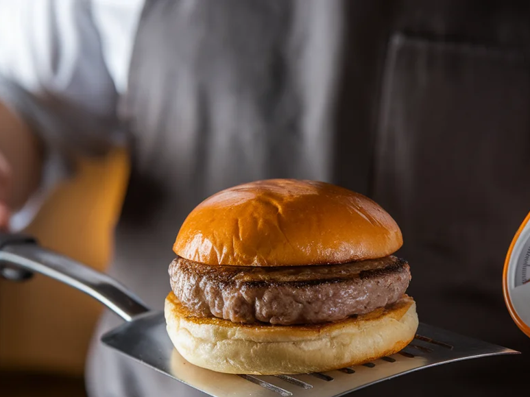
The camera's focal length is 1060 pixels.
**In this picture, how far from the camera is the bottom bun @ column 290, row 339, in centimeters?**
The depth is 49.7 centimeters.

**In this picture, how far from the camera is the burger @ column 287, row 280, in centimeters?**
The depth is 49.0 centimeters.

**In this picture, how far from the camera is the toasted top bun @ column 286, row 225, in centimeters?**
The depth is 47.9 centimeters.

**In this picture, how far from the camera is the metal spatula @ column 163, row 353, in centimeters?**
The depth is 53.0 centimeters.

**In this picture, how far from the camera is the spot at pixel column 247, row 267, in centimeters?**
The depth is 49.5 centimeters.

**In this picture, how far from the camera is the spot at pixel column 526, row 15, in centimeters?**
The depth is 69.1 centimeters.

